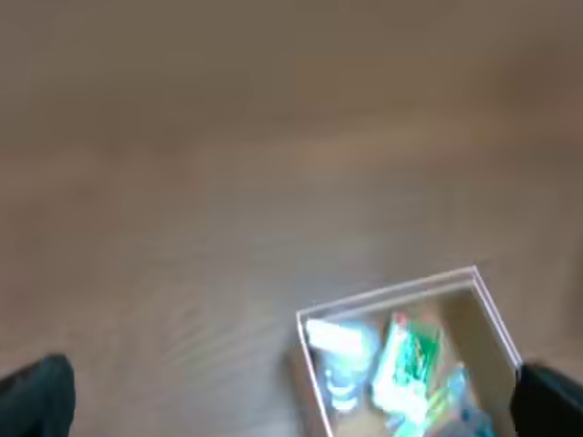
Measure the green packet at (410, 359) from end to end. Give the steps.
Actual size ≈ 10.0 cm
Edge pixels: (394, 413), (421, 323)
Size in pixels = sqrt((421 - 394)^2 + (413 - 323)^2) = 94 px
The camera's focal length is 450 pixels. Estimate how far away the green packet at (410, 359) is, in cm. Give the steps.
Depth = focal length * actual size / size in pixels = 450 * 10.0 / 94 = 47.9 cm
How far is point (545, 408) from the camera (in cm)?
8.3
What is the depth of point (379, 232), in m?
0.56
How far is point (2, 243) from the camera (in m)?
0.51
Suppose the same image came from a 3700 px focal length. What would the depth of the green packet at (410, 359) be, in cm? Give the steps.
Depth = focal length * actual size / size in pixels = 3700 * 10.0 / 94 = 393.6 cm
